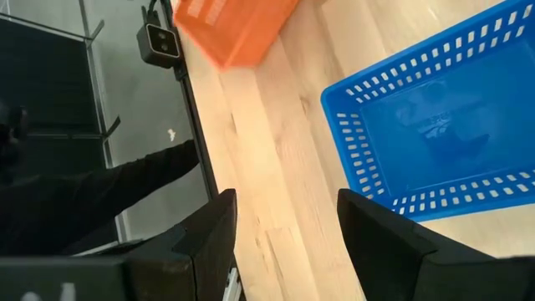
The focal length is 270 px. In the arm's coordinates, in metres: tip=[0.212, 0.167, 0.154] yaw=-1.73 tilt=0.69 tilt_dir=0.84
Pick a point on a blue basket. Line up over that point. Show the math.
Blue basket: pixel (430, 114)
Going straight down, the gripper lands at: (381, 171)
Offset right in the picture ≈ 0.038 m
Offset up in the picture ≈ 0.050 m
Picture right, in the arm's axes = (cos(yaw), sin(yaw)) = (cos(-1.73), sin(-1.73)) = (-0.159, -0.987)
Picture up, in the arm's axes = (-sin(yaw), cos(yaw)) = (0.987, -0.159)
Move = offset right × picture right + offset up × picture up = 0.038 × (-0.159, -0.987) + 0.050 × (0.987, -0.159) = (0.043, -0.045) m
New position = tip + move = (0.212, 0.167) + (0.043, -0.045) = (0.255, 0.122) m
Length of the move = √(0.043² + (-0.045)²) = 0.062 m
Lined up already (within 0.02 m)? 0.062 ≥ 0.02, so no
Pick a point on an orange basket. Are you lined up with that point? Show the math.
Orange basket: pixel (232, 26)
Going straight down, the gripper lands at: (381, 171)
Offset right in the picture ≈ -0.174 m
Offset up in the picture ≈ 0.175 m
Picture right, in the arm's axes = (cos(yaw), sin(yaw)) = (cos(-1.73), sin(-1.73)) = (-0.159, -0.987)
Picture up, in the arm's axes = (-sin(yaw), cos(yaw)) = (0.987, -0.159)
Move = offset right × picture right + offset up × picture up = -0.174 × (-0.159, -0.987) + 0.175 × (0.987, -0.159) = (0.200, 0.144) m
New position = tip + move = (0.212, 0.167) + (0.200, 0.144) = (0.412, 0.311) m
Length of the move = √(0.200² + 0.144²) = 0.246 m
Lined up (within 0.02 m)? 0.246 ≥ 0.02, so no
